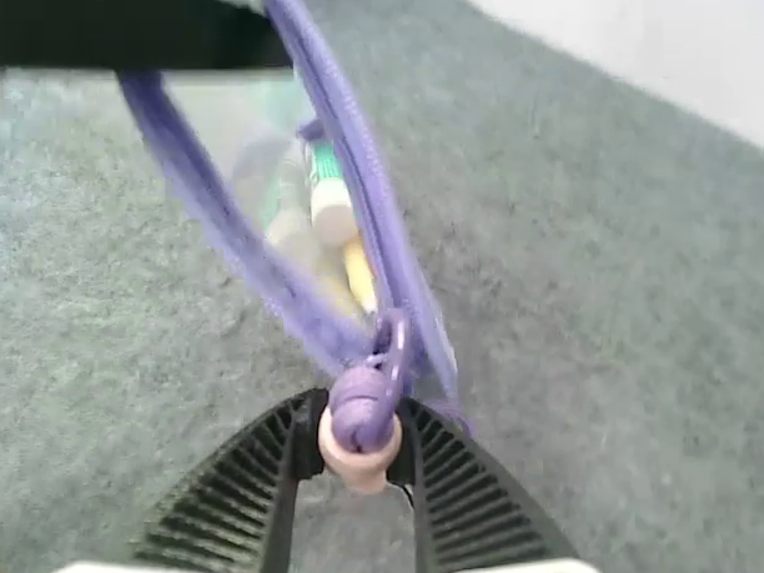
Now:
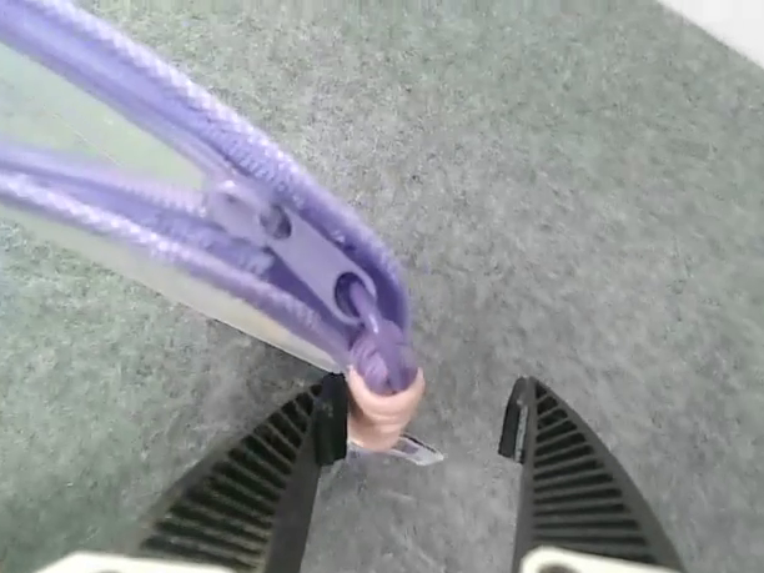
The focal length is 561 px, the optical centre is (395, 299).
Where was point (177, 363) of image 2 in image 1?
[193, 371]
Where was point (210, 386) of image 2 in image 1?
[223, 389]
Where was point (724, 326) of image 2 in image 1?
[703, 326]
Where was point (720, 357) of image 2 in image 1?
[703, 353]
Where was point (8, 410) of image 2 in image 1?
[30, 415]
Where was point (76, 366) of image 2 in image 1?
[97, 376]
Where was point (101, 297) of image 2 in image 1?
[125, 316]
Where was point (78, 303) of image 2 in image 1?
[103, 322]
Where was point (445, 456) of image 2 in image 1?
hidden
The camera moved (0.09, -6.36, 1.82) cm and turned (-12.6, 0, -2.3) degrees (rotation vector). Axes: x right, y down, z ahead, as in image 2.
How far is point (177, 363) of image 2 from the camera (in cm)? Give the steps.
In image 1: (193, 371)
Lens distortion: small
Corrected for the turn = (193, 371) rotated by (12.6, 0, 2.3) degrees = (193, 239)
Shift in y = 239 − 363 = -124 px
Pixels from centre = 239 − 299 = -60 px
Depth = (focal length × move down − pixels from centre × move ahead) ÷ shift = (561 × (-6.36) − (-60) × 1.82) ÷ (-124) = (-3567.96 − (-109.2)) ÷ (-124) = -3458.76 ÷ (-124) = 27.9 cm
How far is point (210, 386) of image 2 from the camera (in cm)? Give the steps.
In image 1: (223, 389)
Lens distortion: small
Corrected for the turn = (223, 389) rotated by (12.6, 0, 2.3) degrees = (224, 258)
Shift in y = 258 − 386 = -128 px
Pixels from centre = 258 − 299 = -41 px
Depth = (focal length × move down − pixels from centre × move ahead) ÷ shift = (561 × (-6.36) − (-41) × 1.82) ÷ (-128) = (-3567.96 − (-74.62)) ÷ (-128) = -3493.34 ÷ (-128) = 27.3 cm
